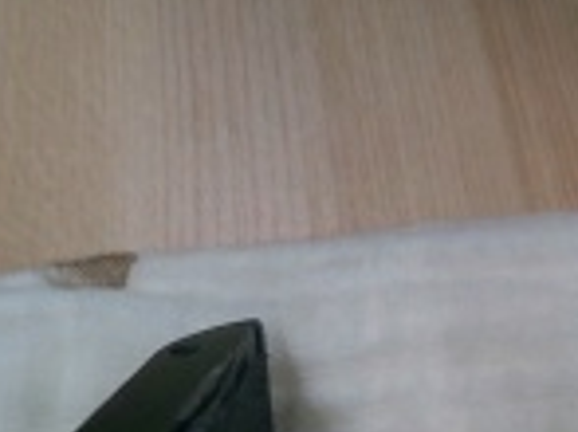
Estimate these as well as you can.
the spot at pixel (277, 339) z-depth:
9.6 cm
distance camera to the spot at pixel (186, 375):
7.9 cm
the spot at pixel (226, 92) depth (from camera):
14.1 cm
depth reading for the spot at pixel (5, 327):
10.4 cm
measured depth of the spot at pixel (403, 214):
12.2 cm
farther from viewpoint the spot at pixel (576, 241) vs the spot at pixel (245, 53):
the spot at pixel (245, 53)
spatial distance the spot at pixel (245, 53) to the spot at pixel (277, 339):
6.3 cm
